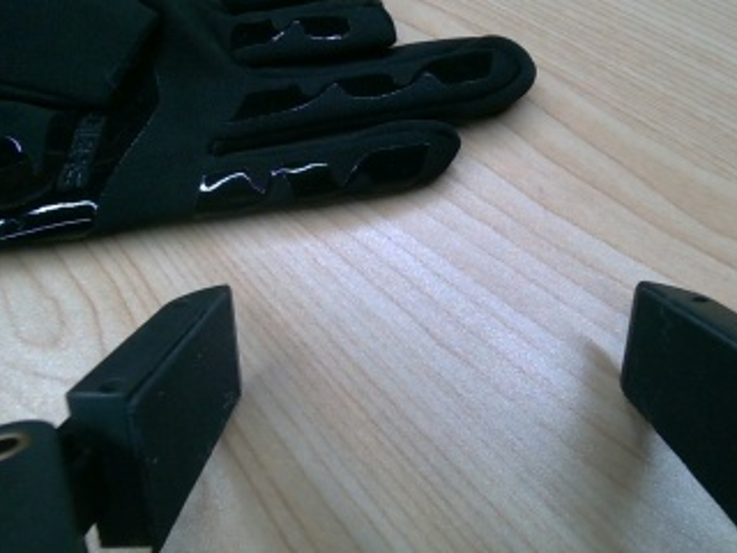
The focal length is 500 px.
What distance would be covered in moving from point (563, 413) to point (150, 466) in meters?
0.075

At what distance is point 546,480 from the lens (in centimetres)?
9.2

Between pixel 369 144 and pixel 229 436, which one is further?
pixel 369 144

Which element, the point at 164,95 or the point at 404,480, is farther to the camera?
the point at 164,95

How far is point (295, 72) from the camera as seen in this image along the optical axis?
0.128 m

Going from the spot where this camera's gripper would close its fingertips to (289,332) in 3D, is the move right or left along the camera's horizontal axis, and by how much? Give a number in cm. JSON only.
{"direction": "left", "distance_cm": 3.0}

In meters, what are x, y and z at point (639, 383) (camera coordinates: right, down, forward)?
(0.046, 0.018, 0.083)

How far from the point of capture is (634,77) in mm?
144

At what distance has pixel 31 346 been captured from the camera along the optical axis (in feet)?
0.359

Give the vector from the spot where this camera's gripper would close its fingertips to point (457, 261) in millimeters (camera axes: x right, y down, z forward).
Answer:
(8, -10, 4)

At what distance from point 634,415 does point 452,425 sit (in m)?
0.036

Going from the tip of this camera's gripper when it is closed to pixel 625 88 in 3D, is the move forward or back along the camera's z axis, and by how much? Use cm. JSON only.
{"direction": "forward", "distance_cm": 3.0}

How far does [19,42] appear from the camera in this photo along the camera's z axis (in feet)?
0.415

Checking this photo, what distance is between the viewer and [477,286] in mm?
113

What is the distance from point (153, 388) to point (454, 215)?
0.082m

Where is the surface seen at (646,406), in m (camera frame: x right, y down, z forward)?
(0.047, 0.022, 0.082)

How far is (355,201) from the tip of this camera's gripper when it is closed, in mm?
33

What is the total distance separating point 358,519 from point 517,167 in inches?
3.61

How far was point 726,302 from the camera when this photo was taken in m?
0.108

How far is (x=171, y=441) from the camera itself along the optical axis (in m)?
0.066

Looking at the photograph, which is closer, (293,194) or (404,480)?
(404,480)

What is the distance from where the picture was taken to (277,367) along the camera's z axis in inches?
4.14

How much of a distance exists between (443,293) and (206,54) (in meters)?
0.086

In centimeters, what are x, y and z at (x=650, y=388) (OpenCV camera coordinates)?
(4.6, 1.8, 7.9)

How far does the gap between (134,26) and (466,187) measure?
95 millimetres
